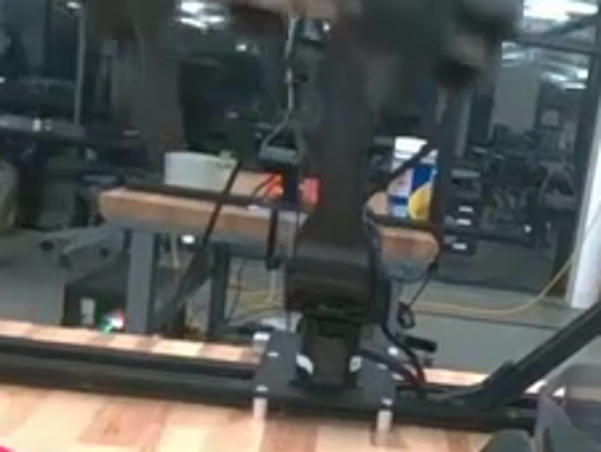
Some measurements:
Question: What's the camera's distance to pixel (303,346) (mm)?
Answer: 773mm.

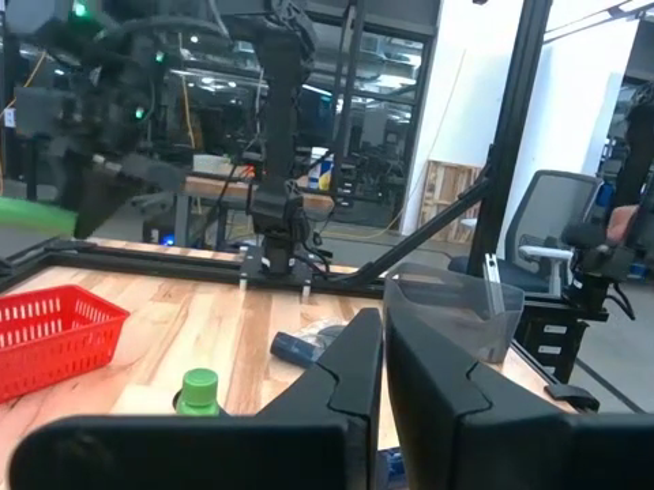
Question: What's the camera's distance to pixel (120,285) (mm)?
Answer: 687mm.

